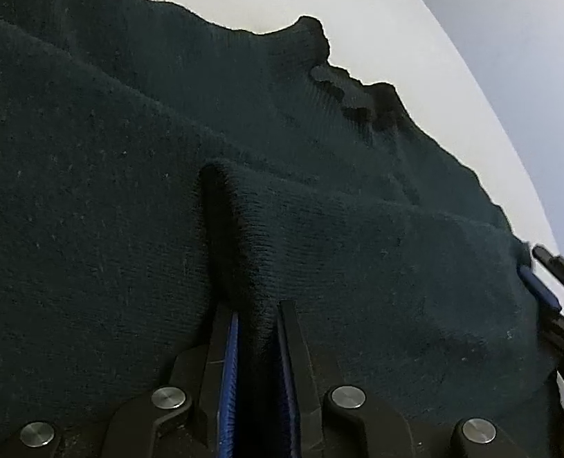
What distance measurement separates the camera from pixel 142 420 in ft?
0.24

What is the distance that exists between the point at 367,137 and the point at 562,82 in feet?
5.25

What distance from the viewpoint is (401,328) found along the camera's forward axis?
18.7cm

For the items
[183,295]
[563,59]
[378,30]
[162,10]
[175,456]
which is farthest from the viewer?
[563,59]

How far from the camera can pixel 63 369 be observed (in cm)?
9.3

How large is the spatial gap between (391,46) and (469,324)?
0.36 m

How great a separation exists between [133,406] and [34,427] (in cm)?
2.2

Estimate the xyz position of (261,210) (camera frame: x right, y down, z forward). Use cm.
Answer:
(-0.7, -0.6, 14.3)

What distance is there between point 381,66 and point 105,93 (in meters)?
0.34

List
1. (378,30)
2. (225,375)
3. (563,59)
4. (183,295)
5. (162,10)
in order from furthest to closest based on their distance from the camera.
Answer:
(563,59), (378,30), (162,10), (183,295), (225,375)

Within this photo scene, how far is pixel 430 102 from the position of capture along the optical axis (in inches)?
18.12

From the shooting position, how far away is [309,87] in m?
0.26

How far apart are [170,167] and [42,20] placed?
0.243ft

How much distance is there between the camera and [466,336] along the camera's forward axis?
22.6 centimetres

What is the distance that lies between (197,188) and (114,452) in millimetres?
96

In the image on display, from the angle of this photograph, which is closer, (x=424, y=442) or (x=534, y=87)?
(x=424, y=442)

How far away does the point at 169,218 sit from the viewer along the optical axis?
0.13 meters

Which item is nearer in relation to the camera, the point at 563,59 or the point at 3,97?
the point at 3,97

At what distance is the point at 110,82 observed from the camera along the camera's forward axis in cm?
13.2

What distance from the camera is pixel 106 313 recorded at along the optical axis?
4.26 inches

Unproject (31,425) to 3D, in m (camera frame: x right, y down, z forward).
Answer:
(-0.051, 0.041, 0.071)

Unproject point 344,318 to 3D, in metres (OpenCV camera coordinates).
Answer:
(0.024, 0.034, 0.161)

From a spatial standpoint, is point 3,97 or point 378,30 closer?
point 3,97
